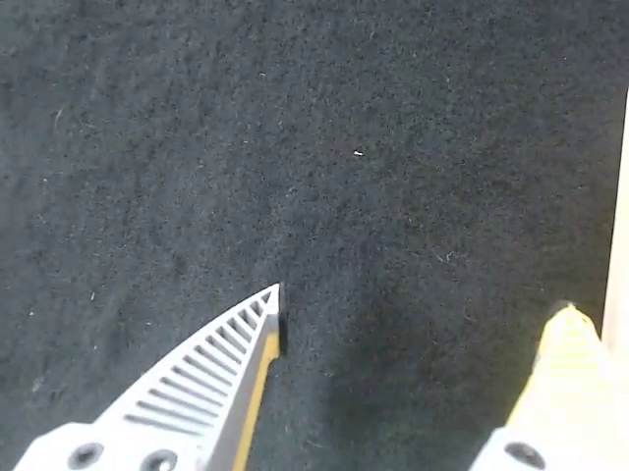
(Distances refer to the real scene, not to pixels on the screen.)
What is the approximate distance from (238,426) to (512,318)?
9.7cm

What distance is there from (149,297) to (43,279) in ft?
0.14

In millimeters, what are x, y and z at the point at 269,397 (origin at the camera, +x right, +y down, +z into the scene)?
(-11, 55, 147)

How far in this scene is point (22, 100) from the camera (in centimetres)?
19.2

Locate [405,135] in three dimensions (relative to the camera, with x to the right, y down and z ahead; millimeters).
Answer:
(38, -35, 166)

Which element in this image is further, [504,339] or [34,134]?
[34,134]

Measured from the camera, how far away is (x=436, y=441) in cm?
13.7

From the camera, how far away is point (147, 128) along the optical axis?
181 mm

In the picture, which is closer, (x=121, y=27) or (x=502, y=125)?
(x=502, y=125)

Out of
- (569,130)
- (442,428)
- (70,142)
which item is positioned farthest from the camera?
(70,142)

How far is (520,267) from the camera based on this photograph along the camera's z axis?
14.8cm

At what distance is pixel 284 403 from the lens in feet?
0.48

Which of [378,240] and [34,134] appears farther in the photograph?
[34,134]

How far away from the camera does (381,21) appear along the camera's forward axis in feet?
0.59

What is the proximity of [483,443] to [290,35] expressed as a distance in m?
0.16

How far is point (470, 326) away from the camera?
145 millimetres

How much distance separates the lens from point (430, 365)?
0.470ft

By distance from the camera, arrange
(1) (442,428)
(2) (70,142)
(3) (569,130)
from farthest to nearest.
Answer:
(2) (70,142), (3) (569,130), (1) (442,428)

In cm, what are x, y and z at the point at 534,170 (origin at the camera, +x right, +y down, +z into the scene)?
(8.0, -2.1, 15.7)

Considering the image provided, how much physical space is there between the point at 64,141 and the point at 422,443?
17.4 cm

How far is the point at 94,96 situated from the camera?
0.19 meters

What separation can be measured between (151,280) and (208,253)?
2.3 cm
